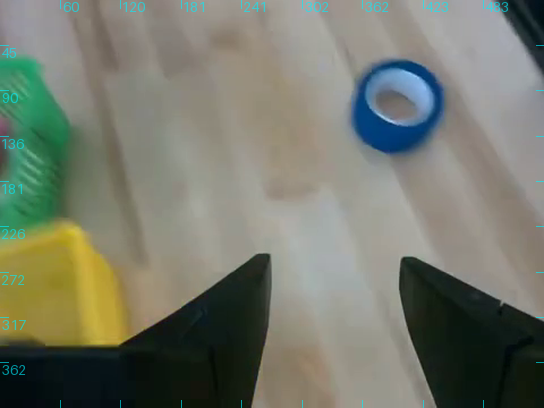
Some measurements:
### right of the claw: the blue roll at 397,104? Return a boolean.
true

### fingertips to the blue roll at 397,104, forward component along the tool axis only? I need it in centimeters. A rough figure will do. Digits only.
19

